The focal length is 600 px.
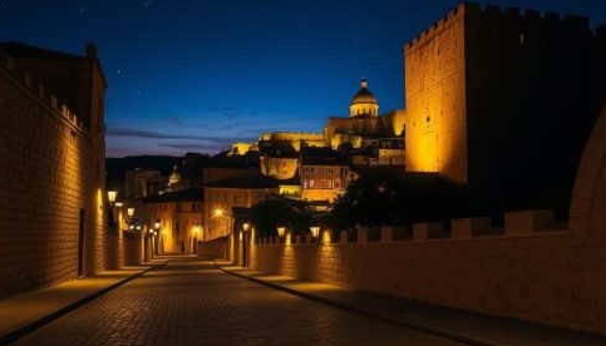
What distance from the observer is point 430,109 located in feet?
182

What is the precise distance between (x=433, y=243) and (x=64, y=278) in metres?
14.9

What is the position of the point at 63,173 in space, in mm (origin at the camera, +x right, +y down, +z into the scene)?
(-8449, 19, 21667)

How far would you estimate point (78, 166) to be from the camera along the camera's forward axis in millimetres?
24750

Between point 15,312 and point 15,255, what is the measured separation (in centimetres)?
428

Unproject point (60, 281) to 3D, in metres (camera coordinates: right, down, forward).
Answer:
(-8.53, 3.83, 21.69)

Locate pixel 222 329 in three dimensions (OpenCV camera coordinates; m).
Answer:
(-1.40, 2.74, 10.68)

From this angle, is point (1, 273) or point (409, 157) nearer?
point (1, 273)

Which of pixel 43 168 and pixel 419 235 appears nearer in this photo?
pixel 419 235

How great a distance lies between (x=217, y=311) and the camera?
537 inches

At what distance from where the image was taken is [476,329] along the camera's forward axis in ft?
30.9

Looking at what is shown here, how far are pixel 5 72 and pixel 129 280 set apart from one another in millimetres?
13794

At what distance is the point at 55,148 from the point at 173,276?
37.2ft

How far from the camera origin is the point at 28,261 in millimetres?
17305

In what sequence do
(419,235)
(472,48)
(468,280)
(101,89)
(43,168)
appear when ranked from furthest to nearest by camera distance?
(472,48)
(101,89)
(43,168)
(419,235)
(468,280)

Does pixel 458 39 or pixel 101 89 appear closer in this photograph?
pixel 101 89

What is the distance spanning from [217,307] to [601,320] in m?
8.80

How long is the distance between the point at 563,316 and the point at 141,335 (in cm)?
672

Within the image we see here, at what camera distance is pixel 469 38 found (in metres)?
49.8

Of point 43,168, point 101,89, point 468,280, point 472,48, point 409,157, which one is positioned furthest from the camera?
point 409,157

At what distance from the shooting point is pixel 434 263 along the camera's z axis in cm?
1350

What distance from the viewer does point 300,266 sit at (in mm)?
26673

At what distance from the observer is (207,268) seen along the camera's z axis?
131ft
